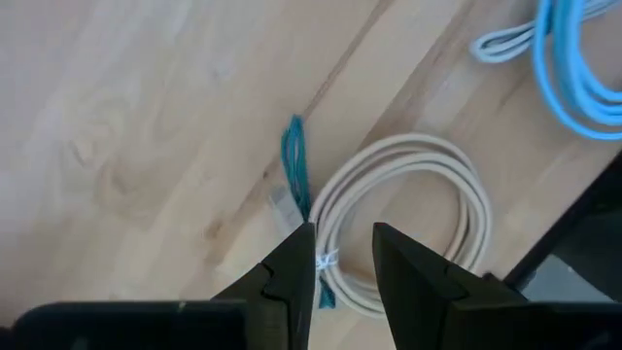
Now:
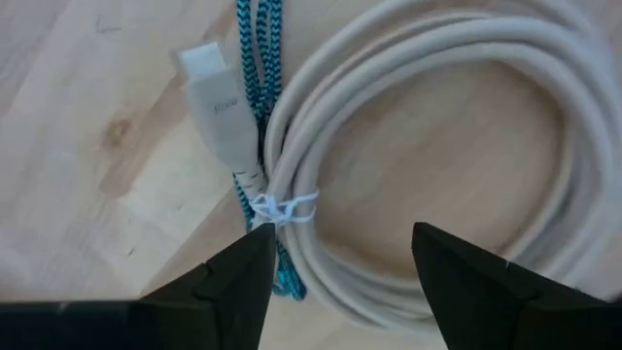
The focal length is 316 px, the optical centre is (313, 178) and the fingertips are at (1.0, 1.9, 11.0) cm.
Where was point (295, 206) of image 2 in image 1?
[330, 256]
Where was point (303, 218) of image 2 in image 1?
[333, 262]
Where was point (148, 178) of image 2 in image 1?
[234, 252]
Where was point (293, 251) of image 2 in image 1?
[330, 281]
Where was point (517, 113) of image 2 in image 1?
[435, 195]
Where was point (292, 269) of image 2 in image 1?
[329, 291]
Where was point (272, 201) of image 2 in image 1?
[315, 255]
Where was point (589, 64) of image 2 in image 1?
[463, 171]
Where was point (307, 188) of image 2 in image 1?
[334, 245]
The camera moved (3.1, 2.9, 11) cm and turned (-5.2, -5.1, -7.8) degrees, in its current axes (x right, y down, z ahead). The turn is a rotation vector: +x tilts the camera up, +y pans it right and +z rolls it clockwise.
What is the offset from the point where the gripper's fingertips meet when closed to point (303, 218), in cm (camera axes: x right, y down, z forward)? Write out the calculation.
In image 1: (333, 262)
Lens distortion: small
Without the rotation = (333, 262) rotated by (5.2, 5.1, 7.8) degrees = (351, 236)
Disparity in x = 351 - 303 = 48 px
Pixels from centre = 351 - 313 = 38 px
Depth = (focal length * move right - pixels from centre * move ahead) / disparity = (316 * 3.1 - 38 * 11) / 48 = (979.6 - 418) / 48 = 561.6 / 48 = 11.7 cm
Right of the camera = (x - centre x) * depth / focal length = (303 - 313) * 11.7 / 316 = -0.4 cm
Down from the camera = (y - centre y) * depth / focal length = (218 - 178) * 11.7 / 316 = 1.5 cm
Offset = (right, down, depth) - fingertips = (-0.4, 1.5, 11.7) - (1.0, 1.9, 11.0) = (-1.4, -0.4, 0.7) cm
Would the fingertips close on that exact spot? maybe
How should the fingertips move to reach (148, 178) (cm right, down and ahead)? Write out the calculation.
In image 1: (234, 252)
Lens distortion: small
Without the rotation = (234, 252) rotated by (5.2, 5.1, 7.8) degrees = (257, 212)
Disparity in x = 257 - 148 = 109 px
Pixels from centre = 257 - 313 = -56 px
Depth = (focal length * move right - pixels from centre * move ahead) / disparity = (316 * 3.1 - (-56) * 11) / 109 = (979.6 - (-616)) / 109 = 1595.6 / 109 = 14.6 cm
Right of the camera = (x - centre x) * depth / focal length = (148 - 313) * 14.6 / 316 = -7.6 cm
Down from the camera = (y - centre y) * depth / focal length = (178 - 178) * 14.6 / 316 = 0.0 cm
Offset = (right, down, depth) - fingertips = (-7.6, 0.0, 14.6) - (1.0, 1.9, 11.0) = (-8.6, -1.9, 3.6) cm
Would the fingertips close on that exact spot? no
